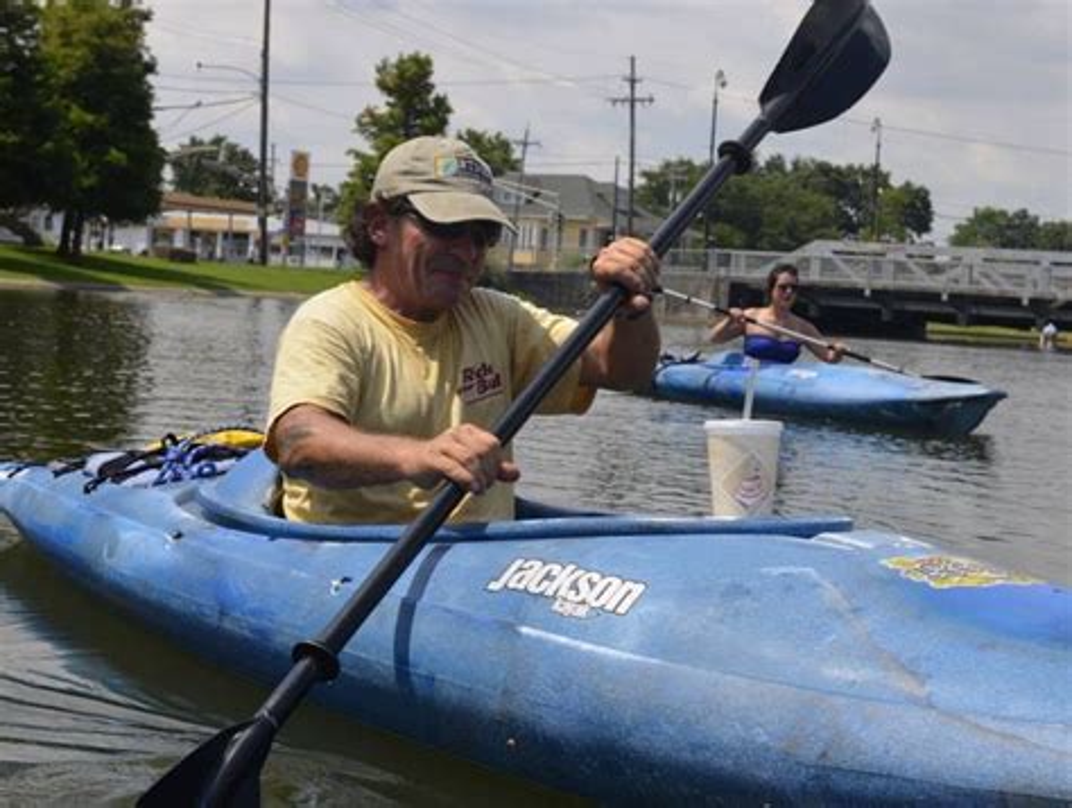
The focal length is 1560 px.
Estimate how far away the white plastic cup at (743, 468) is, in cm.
544.9
